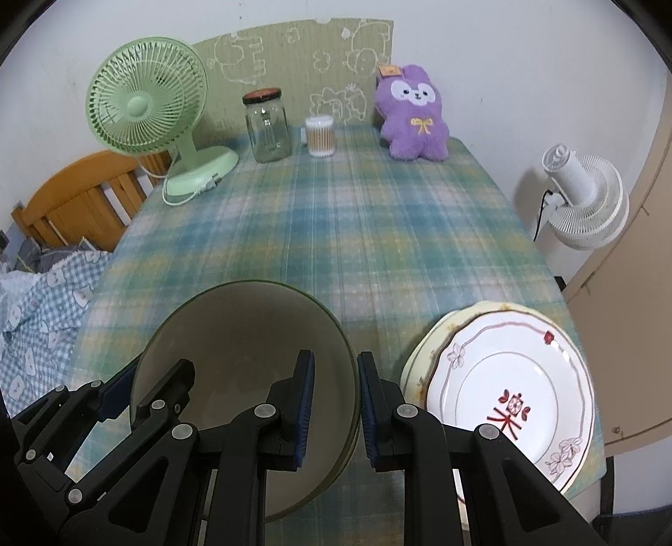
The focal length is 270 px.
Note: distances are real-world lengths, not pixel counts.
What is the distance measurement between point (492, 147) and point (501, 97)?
15.1 centimetres

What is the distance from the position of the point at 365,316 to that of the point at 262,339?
139 millimetres

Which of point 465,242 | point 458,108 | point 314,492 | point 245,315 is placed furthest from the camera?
point 458,108

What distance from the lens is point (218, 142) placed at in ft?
1.841

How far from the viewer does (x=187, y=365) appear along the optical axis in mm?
134

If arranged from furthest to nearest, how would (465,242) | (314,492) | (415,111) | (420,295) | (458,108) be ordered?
1. (458,108)
2. (415,111)
3. (465,242)
4. (420,295)
5. (314,492)

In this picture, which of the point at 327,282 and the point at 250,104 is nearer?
the point at 327,282

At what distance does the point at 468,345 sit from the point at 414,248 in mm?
159

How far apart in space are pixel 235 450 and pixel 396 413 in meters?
0.049

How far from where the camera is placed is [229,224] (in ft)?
1.224

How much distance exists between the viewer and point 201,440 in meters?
0.064

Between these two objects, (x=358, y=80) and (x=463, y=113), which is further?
(x=463, y=113)

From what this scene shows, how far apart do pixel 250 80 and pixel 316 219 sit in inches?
15.37

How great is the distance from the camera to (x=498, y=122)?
51.6 cm

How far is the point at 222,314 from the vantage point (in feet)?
0.490

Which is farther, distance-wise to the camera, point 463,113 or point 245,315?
point 463,113

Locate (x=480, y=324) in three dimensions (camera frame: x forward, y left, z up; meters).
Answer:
(0.203, -0.123, -0.042)

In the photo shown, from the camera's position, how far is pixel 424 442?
61mm

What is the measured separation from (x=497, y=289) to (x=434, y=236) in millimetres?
108

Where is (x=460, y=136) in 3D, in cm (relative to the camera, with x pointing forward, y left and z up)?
(56.5, -31.3, 35.0)

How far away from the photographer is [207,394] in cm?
14.7

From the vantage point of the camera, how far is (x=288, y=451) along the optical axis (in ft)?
0.205

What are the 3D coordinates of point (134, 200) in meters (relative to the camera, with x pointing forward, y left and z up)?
(0.615, 0.598, 0.230)
